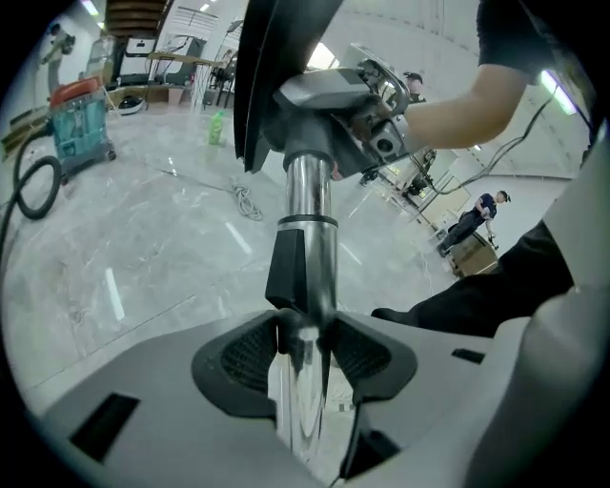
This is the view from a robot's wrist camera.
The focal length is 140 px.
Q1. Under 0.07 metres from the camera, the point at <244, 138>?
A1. Nope.

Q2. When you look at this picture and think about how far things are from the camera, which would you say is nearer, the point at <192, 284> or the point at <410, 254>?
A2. The point at <192, 284>.

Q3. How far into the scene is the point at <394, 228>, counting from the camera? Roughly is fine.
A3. 1.33 metres.

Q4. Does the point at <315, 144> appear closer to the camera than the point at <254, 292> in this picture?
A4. Yep.

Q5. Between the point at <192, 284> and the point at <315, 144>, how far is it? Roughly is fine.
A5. 0.39 metres.

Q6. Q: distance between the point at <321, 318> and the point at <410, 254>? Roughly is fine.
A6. 1.38 metres.

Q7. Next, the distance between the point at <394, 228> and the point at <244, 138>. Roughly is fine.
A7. 1.56 metres.

